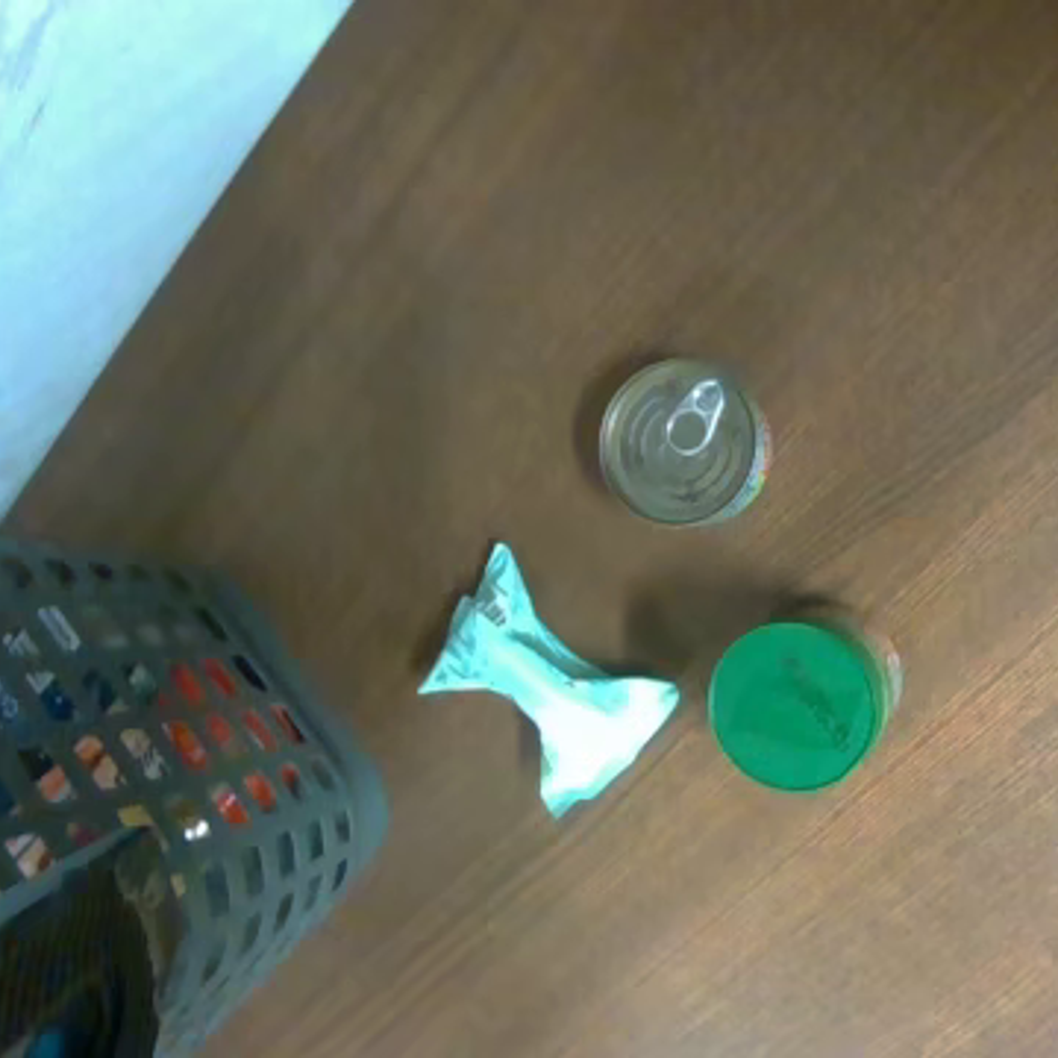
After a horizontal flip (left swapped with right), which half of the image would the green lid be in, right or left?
Left.

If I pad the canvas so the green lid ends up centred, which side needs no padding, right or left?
Left.

